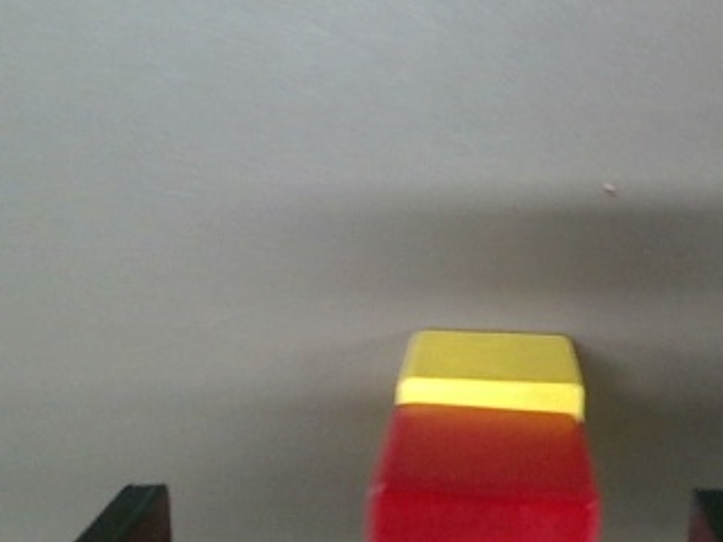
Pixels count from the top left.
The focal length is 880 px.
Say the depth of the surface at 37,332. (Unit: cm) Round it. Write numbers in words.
Thirty centimetres.
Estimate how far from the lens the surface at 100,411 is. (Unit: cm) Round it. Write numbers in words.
Thirty-one centimetres.
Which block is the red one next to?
The yellow block.
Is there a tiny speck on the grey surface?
Yes, there is.
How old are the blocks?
The photo can't show that.
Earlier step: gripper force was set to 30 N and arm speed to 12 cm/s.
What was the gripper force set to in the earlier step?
30 N
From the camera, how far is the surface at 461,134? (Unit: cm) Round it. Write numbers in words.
Twenty-seven centimetres.
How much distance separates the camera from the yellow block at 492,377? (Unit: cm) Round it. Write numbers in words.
Twenty-five centimetres.
